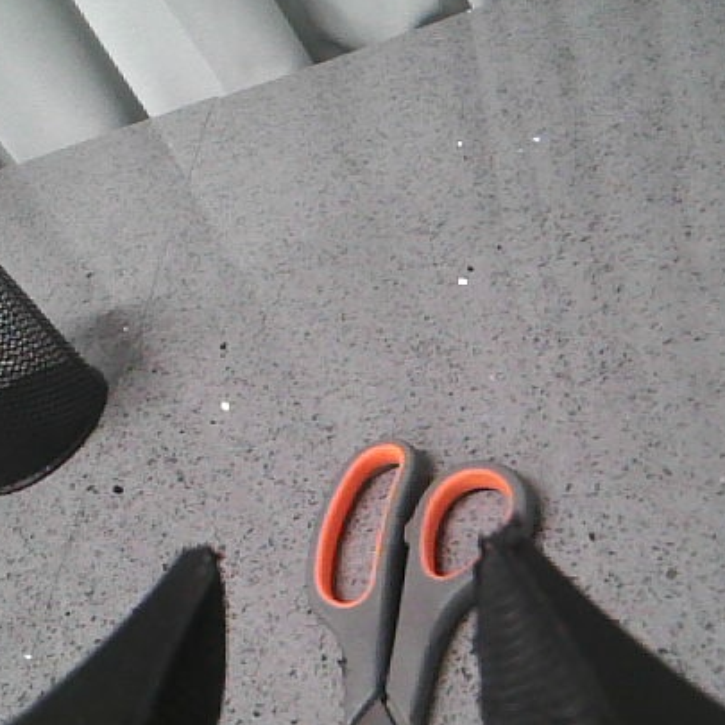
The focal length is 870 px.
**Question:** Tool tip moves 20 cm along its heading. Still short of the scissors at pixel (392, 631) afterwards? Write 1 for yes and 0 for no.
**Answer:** 0

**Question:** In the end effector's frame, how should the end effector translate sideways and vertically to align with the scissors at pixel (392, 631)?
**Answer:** It's 1.4 cm to the right and 10.7 cm down.

